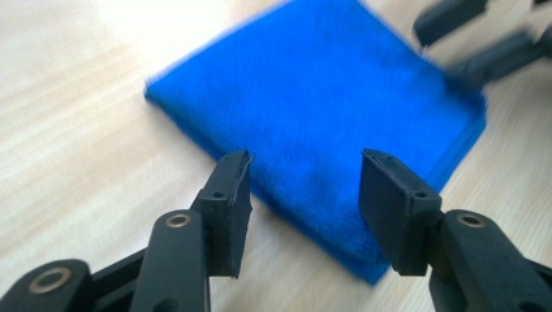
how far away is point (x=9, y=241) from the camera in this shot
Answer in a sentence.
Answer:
Looking through the camera, point (x=9, y=241) is about 11.6 cm away.
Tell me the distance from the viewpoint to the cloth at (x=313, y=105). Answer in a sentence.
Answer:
The distance between the camera and the cloth at (x=313, y=105) comes out to 15.3 cm.
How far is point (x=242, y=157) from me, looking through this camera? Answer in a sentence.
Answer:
The camera sees point (x=242, y=157) at a depth of 9.6 cm.
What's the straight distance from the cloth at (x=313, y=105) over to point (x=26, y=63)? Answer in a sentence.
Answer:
Measured in 3D, the distance from the cloth at (x=313, y=105) to point (x=26, y=63) is 16.7 cm.
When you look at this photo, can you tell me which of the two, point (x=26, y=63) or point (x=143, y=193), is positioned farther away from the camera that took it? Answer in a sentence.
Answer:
Between point (x=26, y=63) and point (x=143, y=193), the object deeper in the scene is point (x=26, y=63).
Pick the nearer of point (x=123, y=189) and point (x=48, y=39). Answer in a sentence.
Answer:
For point (x=123, y=189) versus point (x=48, y=39), closer to the camera is point (x=123, y=189).
